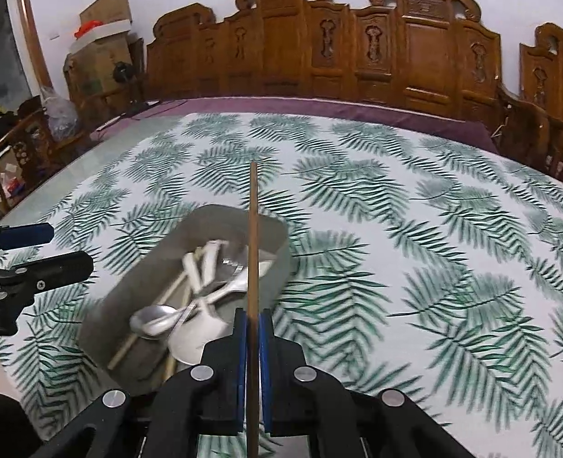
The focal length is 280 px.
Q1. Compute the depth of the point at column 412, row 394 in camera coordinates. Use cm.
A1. That's 18.4 cm.

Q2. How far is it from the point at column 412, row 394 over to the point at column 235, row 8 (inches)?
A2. 68.1 in or so.

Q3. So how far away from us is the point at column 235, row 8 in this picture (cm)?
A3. Somewhere near 119.9 cm.

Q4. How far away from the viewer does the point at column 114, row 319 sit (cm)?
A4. About 22.5 cm.

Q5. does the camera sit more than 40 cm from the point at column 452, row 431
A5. no

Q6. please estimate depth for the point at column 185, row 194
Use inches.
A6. 17.3 in from the camera.

